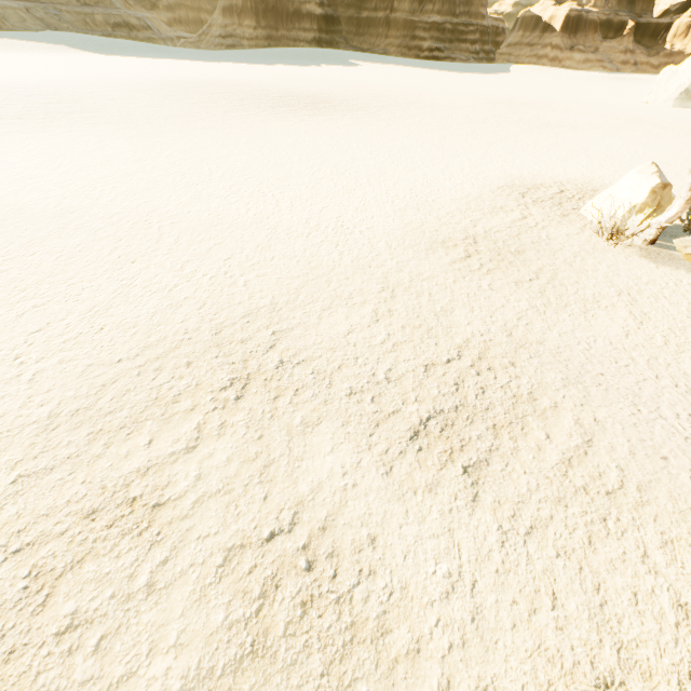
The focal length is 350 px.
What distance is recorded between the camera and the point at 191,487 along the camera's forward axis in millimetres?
3965

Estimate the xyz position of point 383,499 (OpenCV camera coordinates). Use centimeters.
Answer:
(44, 177, 397)

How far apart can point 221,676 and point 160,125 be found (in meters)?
22.2

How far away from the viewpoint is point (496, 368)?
5.65 meters

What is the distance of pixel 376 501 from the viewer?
3.95 metres

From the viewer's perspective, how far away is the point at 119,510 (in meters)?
3.74

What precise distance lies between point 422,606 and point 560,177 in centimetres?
1651

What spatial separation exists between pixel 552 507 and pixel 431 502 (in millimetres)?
1401

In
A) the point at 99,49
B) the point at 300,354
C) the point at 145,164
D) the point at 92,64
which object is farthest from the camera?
the point at 99,49

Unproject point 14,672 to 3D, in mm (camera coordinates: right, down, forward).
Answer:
(-2668, 2633, 2785)

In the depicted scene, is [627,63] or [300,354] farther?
[627,63]

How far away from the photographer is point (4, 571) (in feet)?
10.8

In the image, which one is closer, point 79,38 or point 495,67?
point 79,38

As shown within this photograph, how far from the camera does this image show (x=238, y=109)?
22406 millimetres

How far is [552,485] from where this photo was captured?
4.19 metres

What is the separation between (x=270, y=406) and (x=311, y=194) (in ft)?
28.3

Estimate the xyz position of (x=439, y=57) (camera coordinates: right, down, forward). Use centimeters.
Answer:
(1921, -5851, 7025)

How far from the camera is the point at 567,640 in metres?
3.10

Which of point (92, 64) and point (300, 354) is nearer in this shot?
point (300, 354)

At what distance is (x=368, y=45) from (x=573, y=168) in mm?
84761

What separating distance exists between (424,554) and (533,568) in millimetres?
1105

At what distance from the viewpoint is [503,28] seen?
79.2m

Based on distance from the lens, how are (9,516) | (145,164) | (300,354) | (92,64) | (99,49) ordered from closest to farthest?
(9,516) < (300,354) < (145,164) < (92,64) < (99,49)
